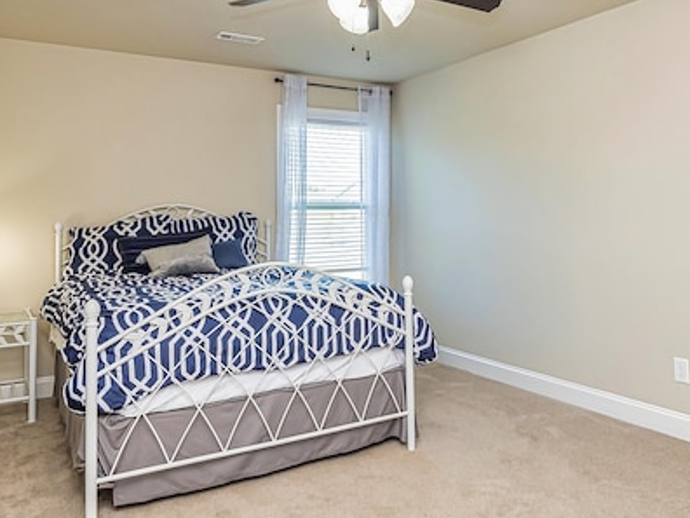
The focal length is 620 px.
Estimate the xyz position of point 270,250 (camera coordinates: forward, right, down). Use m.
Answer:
(5.30, -0.61, -0.08)

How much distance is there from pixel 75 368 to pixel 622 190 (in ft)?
10.1

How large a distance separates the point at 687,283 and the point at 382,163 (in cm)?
298

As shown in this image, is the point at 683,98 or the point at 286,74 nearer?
the point at 683,98

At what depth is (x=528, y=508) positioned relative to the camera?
2647 mm

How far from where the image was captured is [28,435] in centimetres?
383

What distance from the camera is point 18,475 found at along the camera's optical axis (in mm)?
3221

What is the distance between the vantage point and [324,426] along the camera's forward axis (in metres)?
3.16

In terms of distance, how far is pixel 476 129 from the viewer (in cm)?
477

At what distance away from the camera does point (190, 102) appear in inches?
198

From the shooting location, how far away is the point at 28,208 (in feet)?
15.0

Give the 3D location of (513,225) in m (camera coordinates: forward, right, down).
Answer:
(4.46, 1.24, -0.24)

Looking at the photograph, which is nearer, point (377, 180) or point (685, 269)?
point (685, 269)

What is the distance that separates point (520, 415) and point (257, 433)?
1.72 metres

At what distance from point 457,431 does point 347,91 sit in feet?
10.7

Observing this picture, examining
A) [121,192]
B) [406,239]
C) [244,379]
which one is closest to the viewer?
[244,379]

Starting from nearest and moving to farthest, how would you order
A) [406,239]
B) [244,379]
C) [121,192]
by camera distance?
[244,379], [121,192], [406,239]

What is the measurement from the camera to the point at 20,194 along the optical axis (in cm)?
453

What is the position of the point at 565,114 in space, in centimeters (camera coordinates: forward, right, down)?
(399, 147, -96)

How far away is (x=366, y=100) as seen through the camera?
18.3ft

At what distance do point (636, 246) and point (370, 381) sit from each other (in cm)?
178

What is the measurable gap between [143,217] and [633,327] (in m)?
3.51
